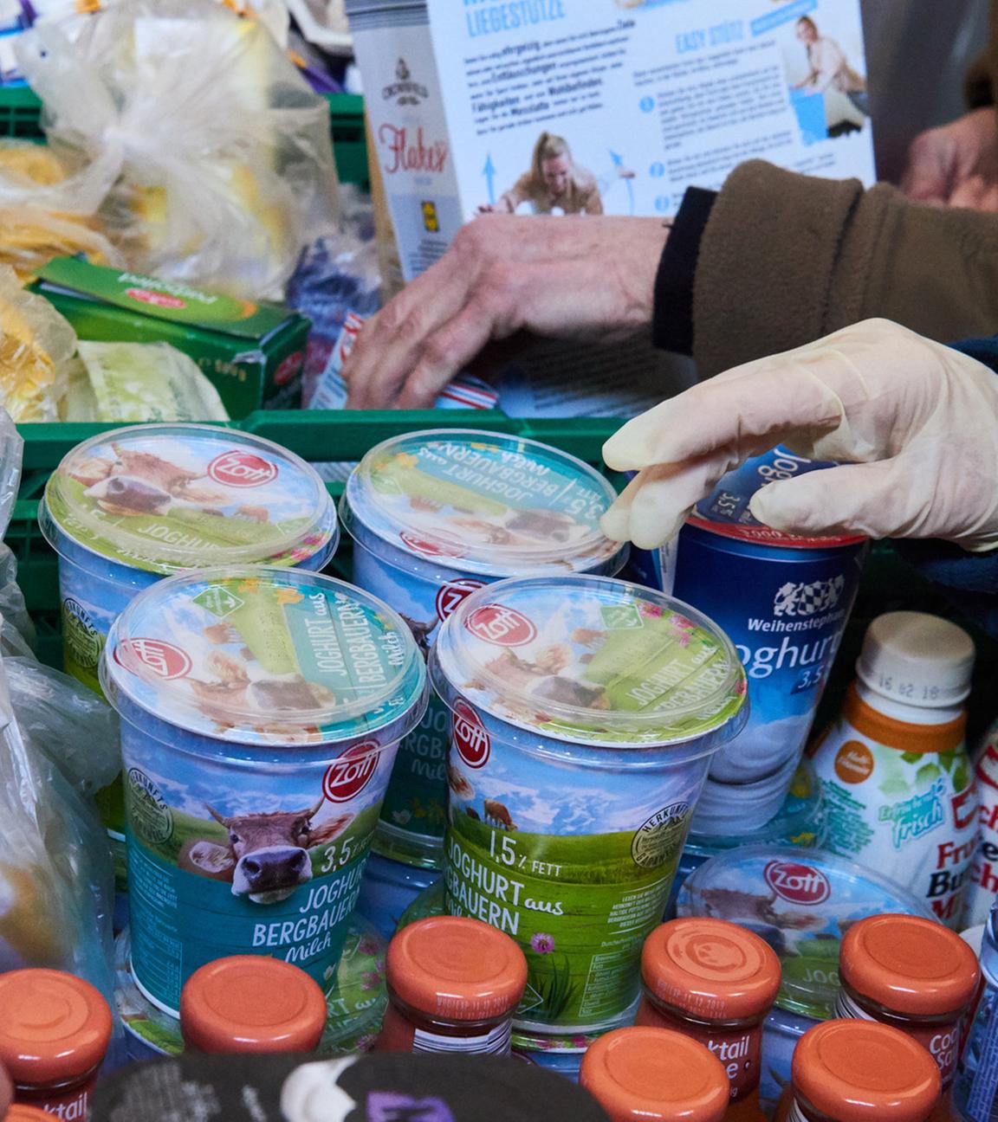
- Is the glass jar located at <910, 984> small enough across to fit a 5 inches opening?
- Yes
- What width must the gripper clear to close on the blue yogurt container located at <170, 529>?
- I'd estimate 3.9 inches.
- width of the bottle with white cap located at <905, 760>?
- Maybe 2.3 inches.
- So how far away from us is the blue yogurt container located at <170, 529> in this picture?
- Depth: 27.0 inches.
